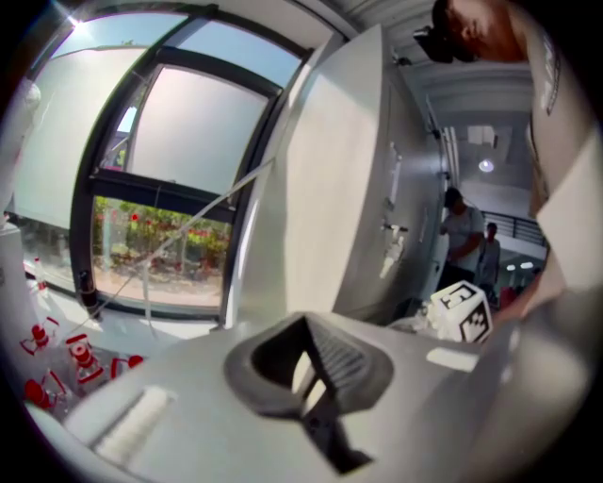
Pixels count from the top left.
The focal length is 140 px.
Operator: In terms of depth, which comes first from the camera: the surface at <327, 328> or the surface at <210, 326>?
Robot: The surface at <327, 328>.
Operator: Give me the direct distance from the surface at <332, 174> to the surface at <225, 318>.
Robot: 91.6cm.
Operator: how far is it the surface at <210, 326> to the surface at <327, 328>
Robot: 92.9cm.
